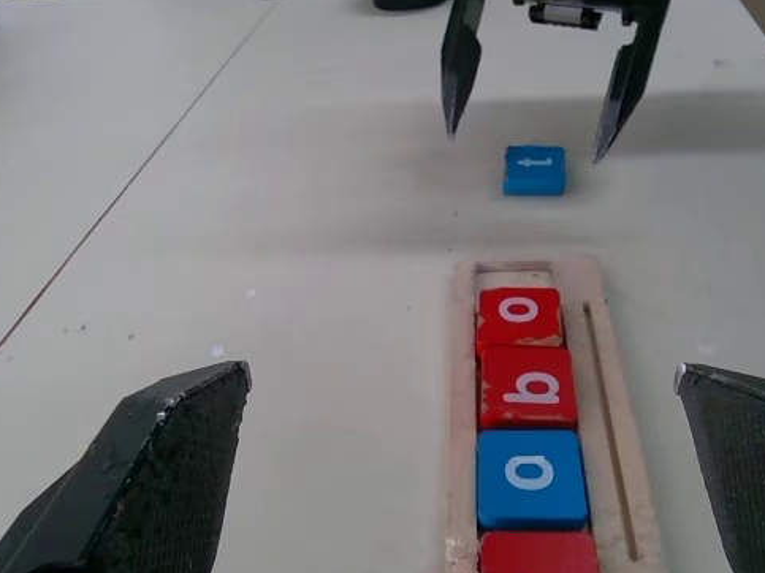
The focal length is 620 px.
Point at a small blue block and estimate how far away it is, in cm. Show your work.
Location: (536, 170)
Edge pixels: (506, 170), (564, 170)
Span in the image = 564 − 506 = 58 px
Actual span ≈ 2.8 cm
Distance = focal length × actual span ÷ span in the image = 620 × 2.8 ÷ 58 = 29.9 cm
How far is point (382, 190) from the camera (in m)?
0.320
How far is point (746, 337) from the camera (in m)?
0.230
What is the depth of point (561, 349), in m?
0.219
